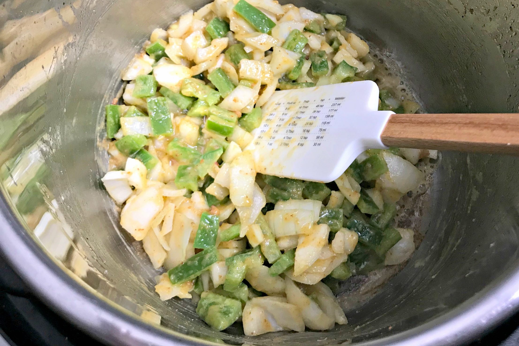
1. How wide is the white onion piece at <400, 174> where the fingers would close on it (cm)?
2.1 centimeters
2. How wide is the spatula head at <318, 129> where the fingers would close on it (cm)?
5.3 centimeters
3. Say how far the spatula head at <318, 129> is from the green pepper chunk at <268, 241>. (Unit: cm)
6.9 centimeters
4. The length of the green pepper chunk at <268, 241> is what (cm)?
2.9 centimeters
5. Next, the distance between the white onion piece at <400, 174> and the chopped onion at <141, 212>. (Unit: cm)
15.7 centimeters
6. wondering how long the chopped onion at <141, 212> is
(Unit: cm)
3.0 centimeters
